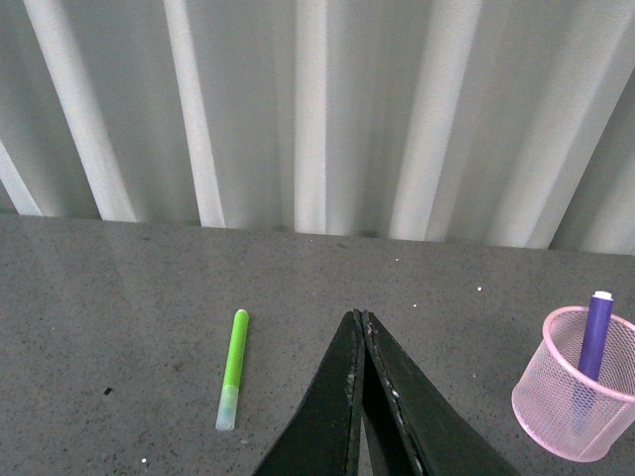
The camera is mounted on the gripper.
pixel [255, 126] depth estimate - 53 centimetres
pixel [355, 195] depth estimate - 57 centimetres
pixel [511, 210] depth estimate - 58 centimetres
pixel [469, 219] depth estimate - 61 centimetres
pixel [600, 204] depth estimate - 57 centimetres
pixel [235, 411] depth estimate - 35 centimetres
